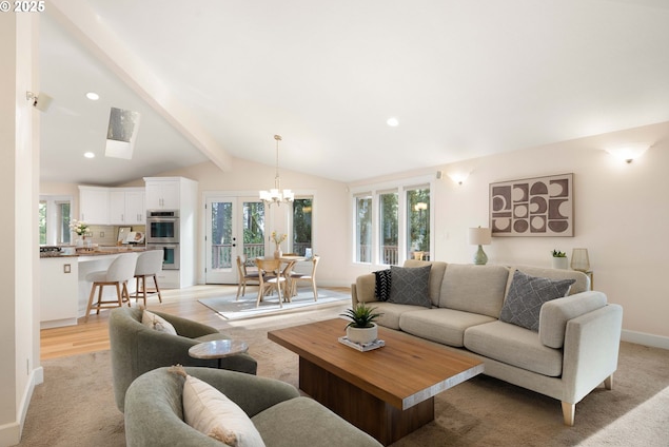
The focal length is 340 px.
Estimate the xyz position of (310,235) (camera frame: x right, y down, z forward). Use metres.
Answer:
(-0.56, 0.28, 7.94)

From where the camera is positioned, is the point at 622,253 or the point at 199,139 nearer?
the point at 622,253

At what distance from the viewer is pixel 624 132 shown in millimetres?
3830

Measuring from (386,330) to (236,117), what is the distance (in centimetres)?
434

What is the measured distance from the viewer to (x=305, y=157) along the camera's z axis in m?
6.87

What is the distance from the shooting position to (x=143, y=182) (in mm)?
8499

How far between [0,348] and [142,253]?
3.71 meters

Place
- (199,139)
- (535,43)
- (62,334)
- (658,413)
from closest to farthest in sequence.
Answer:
(658,413), (535,43), (62,334), (199,139)

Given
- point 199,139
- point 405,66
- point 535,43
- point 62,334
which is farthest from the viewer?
point 199,139

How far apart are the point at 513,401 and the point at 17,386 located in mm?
3269

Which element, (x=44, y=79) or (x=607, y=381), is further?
(x=44, y=79)

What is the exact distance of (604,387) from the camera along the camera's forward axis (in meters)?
2.64

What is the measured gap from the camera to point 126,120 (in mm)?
5882

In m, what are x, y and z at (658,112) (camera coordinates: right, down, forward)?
(3.27, -1.12, 3.44)

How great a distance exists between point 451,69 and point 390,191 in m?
3.56

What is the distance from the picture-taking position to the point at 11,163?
6.70 feet

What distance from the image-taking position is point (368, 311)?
2.43 m

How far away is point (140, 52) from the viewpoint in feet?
13.5

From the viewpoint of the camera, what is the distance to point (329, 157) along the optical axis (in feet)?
21.5

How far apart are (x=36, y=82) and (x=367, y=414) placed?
3.65m

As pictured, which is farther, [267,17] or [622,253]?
[622,253]

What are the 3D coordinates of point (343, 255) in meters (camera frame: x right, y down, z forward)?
(0.21, 0.73, 7.70)

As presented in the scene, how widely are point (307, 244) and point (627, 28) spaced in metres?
6.39
